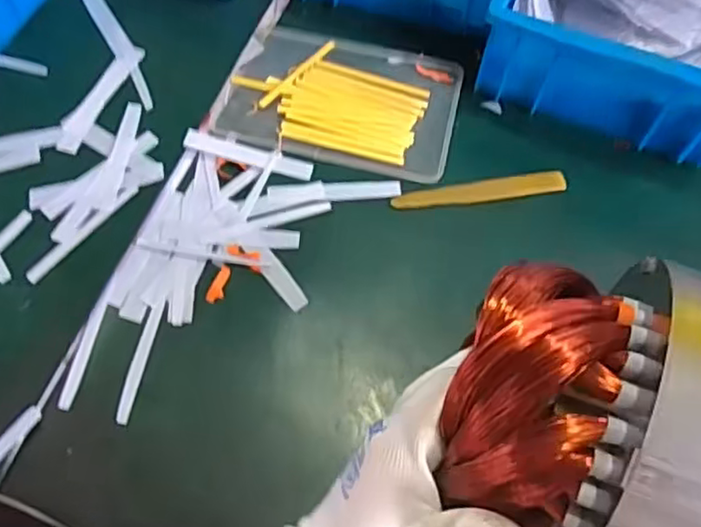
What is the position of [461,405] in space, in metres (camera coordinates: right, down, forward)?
(0.043, 0.056, 0.256)

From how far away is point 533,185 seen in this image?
0.49 metres

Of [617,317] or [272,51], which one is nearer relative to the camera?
[617,317]

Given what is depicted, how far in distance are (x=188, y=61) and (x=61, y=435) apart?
307 millimetres

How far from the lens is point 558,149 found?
50.5 centimetres

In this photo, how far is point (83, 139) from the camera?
48.1cm

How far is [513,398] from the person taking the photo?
0.829ft

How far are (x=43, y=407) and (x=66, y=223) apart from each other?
0.13m

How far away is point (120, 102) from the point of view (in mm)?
496

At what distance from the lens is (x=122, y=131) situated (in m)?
0.48

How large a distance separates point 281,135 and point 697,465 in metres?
0.36

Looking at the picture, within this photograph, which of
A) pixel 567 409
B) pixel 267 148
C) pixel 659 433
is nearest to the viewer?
pixel 659 433

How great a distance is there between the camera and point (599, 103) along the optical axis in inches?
19.24

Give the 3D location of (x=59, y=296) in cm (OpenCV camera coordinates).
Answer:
(-19.7, 2.2, 42.3)

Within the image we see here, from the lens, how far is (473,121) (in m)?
0.52

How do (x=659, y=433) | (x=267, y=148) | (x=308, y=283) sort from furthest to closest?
(x=267, y=148), (x=308, y=283), (x=659, y=433)

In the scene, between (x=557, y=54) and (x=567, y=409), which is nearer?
(x=567, y=409)

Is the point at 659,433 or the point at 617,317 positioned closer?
the point at 659,433

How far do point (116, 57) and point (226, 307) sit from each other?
24.4 cm

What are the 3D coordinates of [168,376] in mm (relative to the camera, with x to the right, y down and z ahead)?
(-118, 73, 408)

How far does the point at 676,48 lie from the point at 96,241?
0.43m

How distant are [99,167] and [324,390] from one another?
0.24m

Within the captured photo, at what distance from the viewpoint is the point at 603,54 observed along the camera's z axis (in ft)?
1.50
